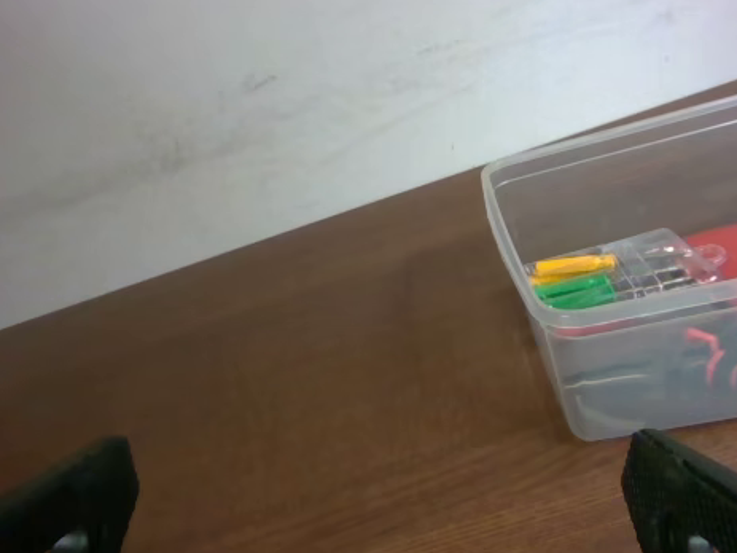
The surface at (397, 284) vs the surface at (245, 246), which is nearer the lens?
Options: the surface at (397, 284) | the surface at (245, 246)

the surface at (397, 284)

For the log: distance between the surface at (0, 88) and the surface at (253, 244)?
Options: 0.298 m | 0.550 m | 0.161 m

0.298 m

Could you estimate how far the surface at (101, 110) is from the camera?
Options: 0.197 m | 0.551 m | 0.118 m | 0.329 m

0.551 m

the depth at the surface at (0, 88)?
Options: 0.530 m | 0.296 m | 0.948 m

0.530 m

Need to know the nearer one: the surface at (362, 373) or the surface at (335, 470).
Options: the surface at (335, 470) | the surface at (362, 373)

the surface at (335, 470)

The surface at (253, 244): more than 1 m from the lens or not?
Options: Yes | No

No

